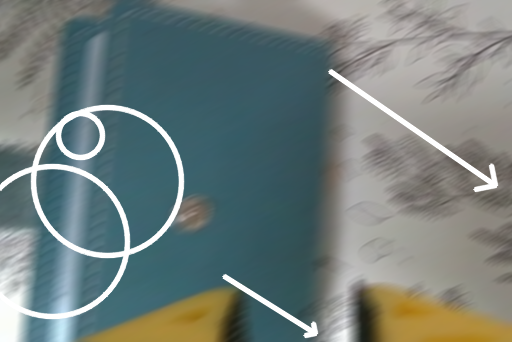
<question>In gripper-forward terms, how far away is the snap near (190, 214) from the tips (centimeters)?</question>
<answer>Still 3.7 centimeters.</answer>
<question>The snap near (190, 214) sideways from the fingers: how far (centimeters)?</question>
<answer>My estimate is 2.8 centimeters left.</answer>
